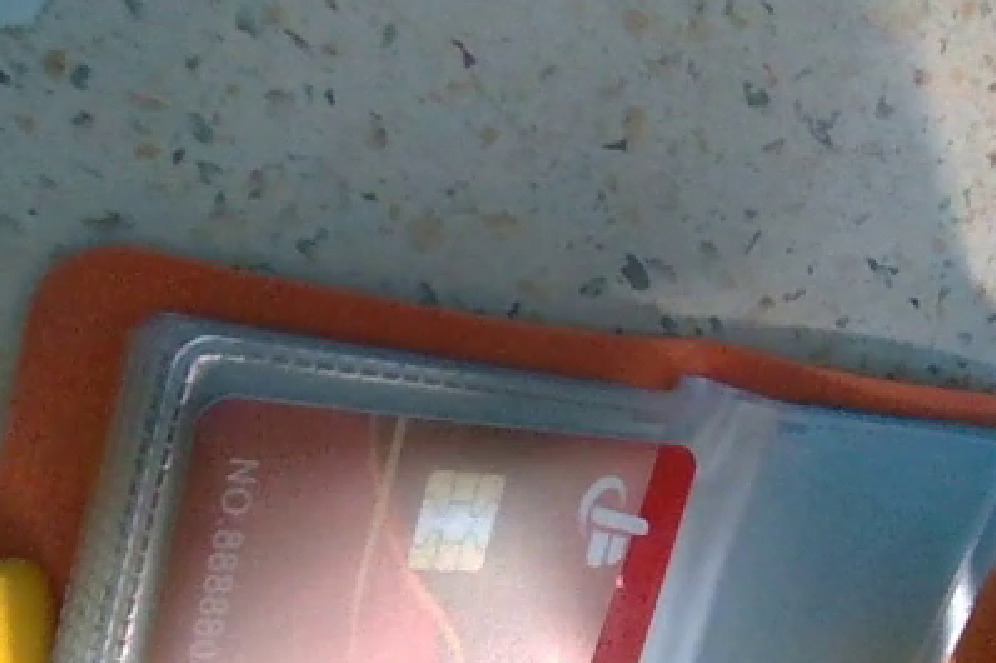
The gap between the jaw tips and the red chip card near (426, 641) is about 0.7 inches.
